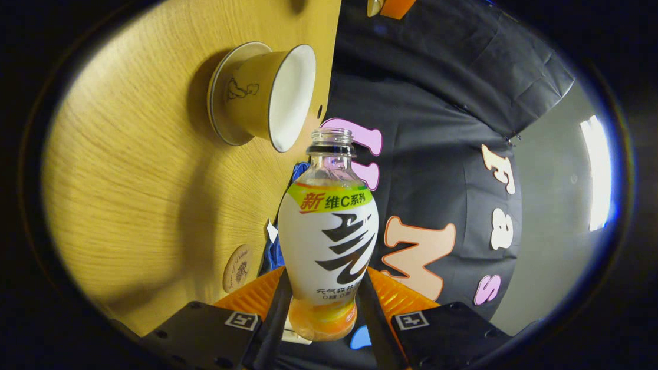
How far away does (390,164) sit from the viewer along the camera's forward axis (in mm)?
670

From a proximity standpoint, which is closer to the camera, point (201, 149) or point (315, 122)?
point (201, 149)

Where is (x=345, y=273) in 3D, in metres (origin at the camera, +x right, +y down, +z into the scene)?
(0.008, 0.050, 0.085)

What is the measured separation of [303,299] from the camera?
0.094 metres

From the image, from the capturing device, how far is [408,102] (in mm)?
729

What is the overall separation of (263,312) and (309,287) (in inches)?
1.19

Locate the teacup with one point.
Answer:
[262, 95]

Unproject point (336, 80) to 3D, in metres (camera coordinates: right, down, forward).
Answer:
(0.036, -0.531, 0.724)

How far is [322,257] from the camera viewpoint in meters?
0.080

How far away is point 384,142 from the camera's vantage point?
698 millimetres

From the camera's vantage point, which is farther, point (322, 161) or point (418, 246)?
point (418, 246)

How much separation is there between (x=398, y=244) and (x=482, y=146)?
74.4cm

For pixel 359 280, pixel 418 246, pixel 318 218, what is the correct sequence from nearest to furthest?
1. pixel 318 218
2. pixel 359 280
3. pixel 418 246

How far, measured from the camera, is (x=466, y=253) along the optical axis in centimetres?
54.3

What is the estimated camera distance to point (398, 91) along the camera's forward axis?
0.727 meters

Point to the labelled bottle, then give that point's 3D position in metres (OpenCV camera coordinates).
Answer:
[327,233], at (-0.001, 0.023, 0.077)

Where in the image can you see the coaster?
[237, 267]

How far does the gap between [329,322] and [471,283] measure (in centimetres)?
78.0

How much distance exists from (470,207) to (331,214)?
0.824 m

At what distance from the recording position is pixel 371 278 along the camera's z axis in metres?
0.108
